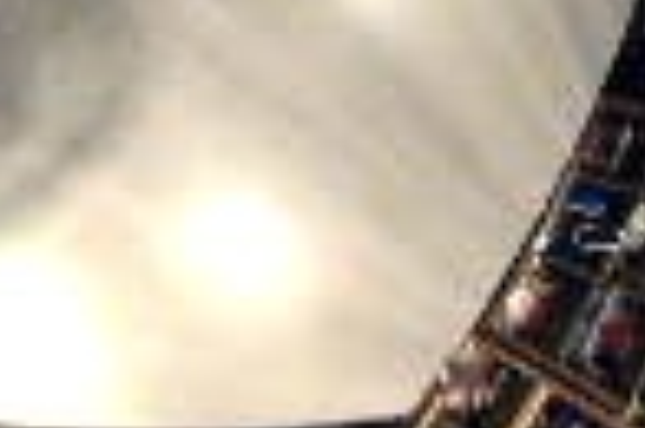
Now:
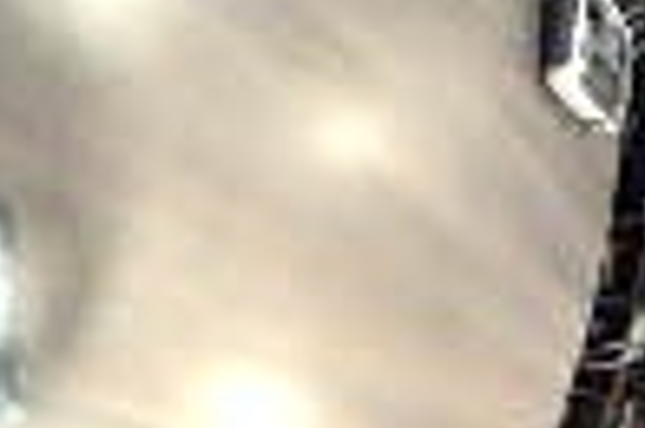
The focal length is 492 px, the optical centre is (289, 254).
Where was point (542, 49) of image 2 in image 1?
out of view
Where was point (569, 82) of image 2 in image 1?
out of view
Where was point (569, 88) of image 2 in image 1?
out of view
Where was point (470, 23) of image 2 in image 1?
out of view
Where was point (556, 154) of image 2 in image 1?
out of view
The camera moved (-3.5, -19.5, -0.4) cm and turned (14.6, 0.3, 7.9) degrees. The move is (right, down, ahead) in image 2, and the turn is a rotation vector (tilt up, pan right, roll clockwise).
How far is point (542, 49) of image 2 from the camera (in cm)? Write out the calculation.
Same point in image 1: out of view, so can't triangulate
Estimated depth ≈ 49.6 cm
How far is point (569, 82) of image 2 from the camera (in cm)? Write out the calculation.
Same point in image 1: out of view, so can't triangulate
Estimated depth ≈ 47.5 cm
